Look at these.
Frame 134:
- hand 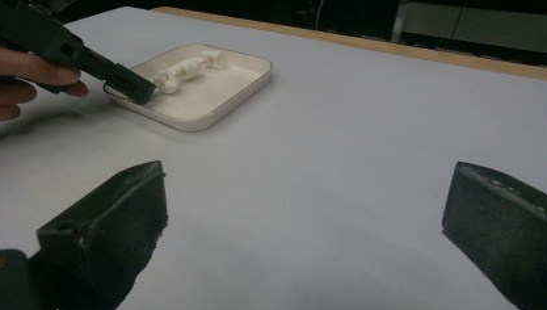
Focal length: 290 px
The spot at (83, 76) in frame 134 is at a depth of 14 in.
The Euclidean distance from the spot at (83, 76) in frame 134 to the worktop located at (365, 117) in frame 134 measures 14 in.
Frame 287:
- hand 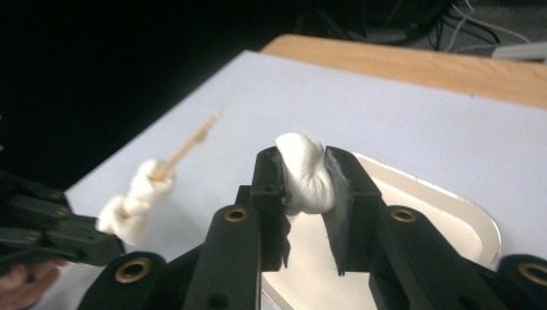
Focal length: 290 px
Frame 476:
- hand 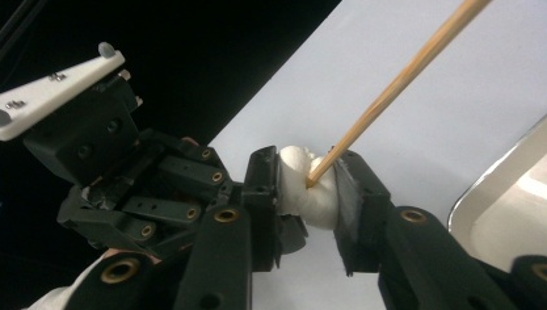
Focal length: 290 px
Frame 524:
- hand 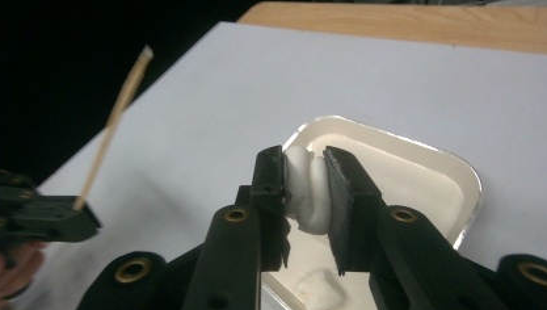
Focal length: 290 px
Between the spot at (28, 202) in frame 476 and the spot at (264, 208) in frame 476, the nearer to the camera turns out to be the spot at (264, 208) in frame 476.
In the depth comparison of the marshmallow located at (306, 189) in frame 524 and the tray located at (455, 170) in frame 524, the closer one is the marshmallow.
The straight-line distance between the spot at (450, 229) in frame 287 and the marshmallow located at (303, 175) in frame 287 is 7 in.
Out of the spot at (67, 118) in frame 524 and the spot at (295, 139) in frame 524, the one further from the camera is the spot at (67, 118) in frame 524.
